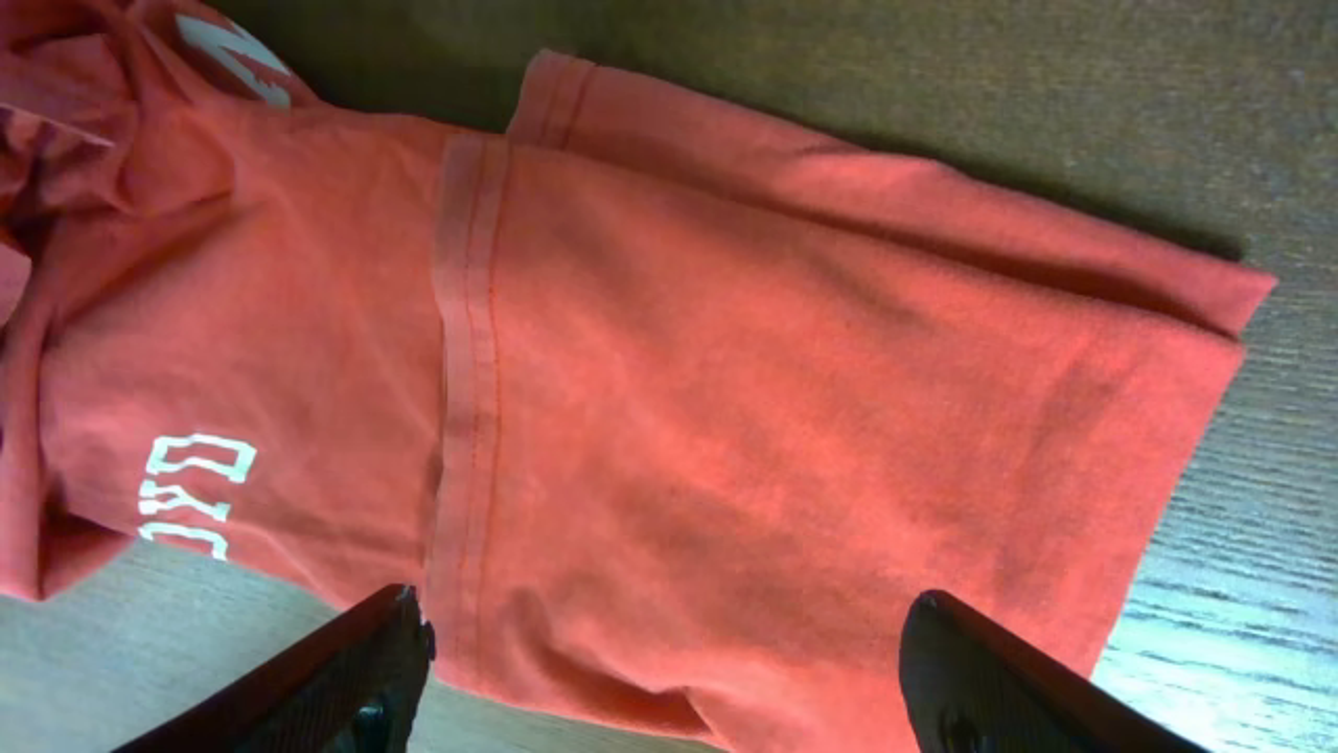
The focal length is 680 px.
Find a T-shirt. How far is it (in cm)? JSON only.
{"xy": [653, 373], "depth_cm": 18.2}
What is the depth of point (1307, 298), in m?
0.15
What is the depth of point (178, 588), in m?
0.29
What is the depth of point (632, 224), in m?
0.17
